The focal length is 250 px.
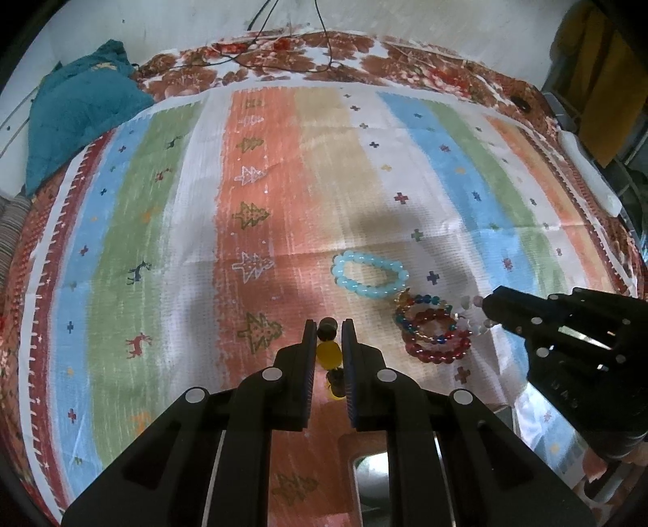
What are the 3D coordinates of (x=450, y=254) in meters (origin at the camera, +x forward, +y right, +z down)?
(0.275, 0.147, -0.016)

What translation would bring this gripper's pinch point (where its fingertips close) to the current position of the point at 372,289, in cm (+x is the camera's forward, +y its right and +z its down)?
(11.7, 4.4, -1.3)

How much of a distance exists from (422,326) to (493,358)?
3.97 inches

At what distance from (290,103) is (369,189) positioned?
250 mm

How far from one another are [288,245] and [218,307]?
0.096 meters

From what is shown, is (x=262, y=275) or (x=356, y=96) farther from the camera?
(x=356, y=96)

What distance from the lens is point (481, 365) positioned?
8.59 inches

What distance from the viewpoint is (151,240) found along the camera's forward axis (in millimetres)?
241

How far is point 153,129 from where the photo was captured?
1.105 ft

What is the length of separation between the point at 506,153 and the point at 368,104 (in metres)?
0.343

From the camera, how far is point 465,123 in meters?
0.457

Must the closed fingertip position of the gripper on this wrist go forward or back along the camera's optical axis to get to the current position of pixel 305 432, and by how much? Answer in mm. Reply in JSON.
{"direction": "forward", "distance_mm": 47}

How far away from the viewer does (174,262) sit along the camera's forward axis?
0.761ft

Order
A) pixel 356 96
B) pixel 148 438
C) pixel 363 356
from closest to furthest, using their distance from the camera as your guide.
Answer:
pixel 148 438 → pixel 363 356 → pixel 356 96

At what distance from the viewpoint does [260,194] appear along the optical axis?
28.5 centimetres

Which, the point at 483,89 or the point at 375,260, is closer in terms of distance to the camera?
the point at 375,260

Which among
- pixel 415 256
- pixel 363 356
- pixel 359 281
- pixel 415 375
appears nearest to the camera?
pixel 363 356

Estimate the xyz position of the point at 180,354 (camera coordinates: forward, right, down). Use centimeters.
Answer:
(19.3, -13.9, 8.1)

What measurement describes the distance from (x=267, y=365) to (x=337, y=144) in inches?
12.31

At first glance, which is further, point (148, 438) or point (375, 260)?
point (375, 260)

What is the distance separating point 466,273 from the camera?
0.266 meters

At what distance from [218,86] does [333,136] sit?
1.079 feet

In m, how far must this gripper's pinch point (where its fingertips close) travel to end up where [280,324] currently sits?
0.101

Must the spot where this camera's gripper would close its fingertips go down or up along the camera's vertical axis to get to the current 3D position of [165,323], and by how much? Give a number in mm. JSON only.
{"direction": "down", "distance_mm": 20}

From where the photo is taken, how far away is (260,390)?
7.0cm

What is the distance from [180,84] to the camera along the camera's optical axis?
1.341 feet

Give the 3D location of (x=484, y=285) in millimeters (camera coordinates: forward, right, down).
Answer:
(262, 191, 21)
